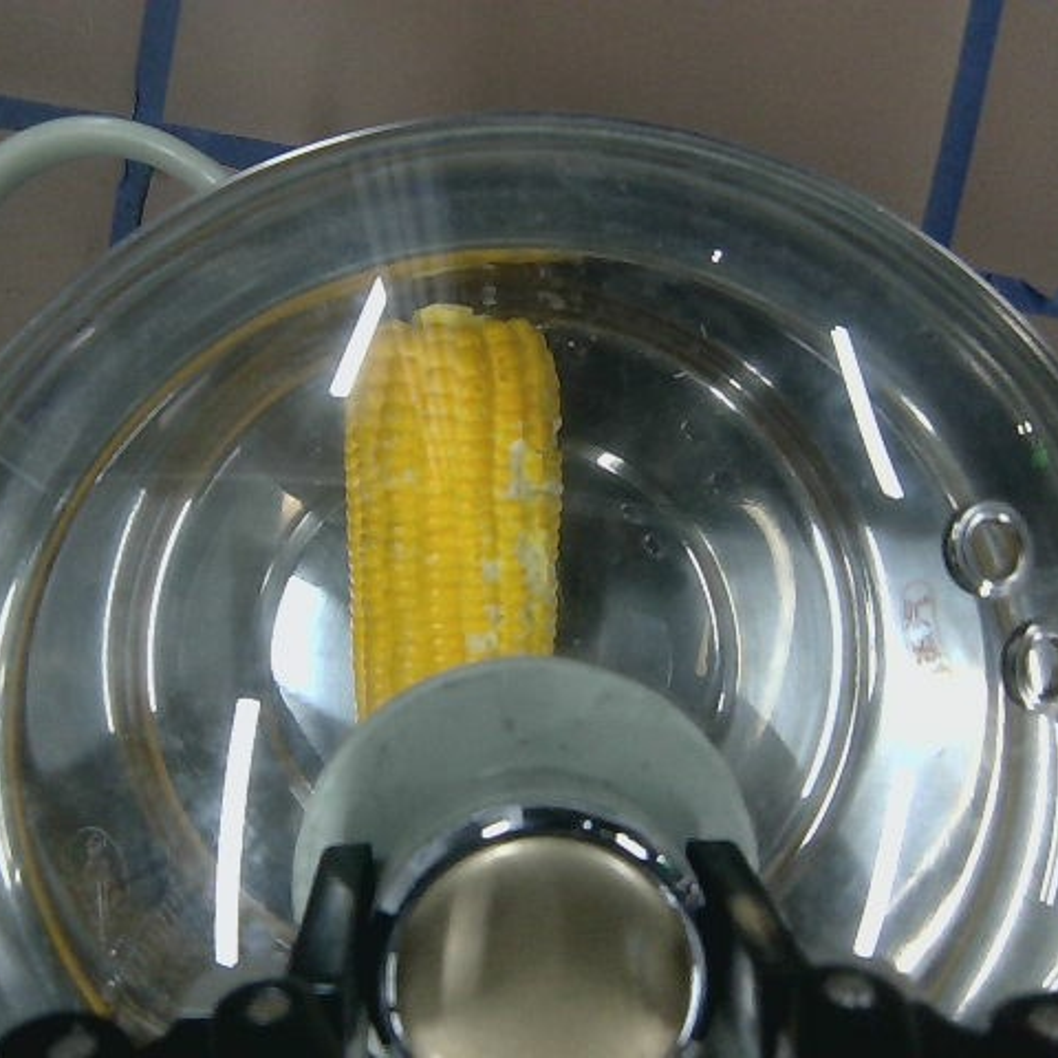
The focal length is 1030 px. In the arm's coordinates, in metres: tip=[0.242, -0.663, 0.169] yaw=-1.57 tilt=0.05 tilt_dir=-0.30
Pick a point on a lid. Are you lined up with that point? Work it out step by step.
Lid: at (796, 527)
Where the gripper would land: (527, 898)
Error right in the image ≈ 0.078 m
Error up in the image ≈ 0.051 m
Image right, in the arm's axes = (cos(yaw), sin(yaw)) = (cos(-1.57), sin(-1.57)) = (0.001, -1.000)
Image up, in the arm's axes = (-sin(yaw), cos(yaw)) = (1.000, 0.001)
Move = error right × image right + error up × image up = 0.078 × (0.001, -1.000) + 0.051 × (1.000, 0.001) = (0.051, -0.078) m
New position = tip + move = (0.242, -0.663) + (0.051, -0.078) = (0.293, -0.741) m
Length of the move = √(0.051² + (-0.078)²) = 0.093 m
Lined up (within 0.02 m)? 0.093 ≥ 0.02, so no
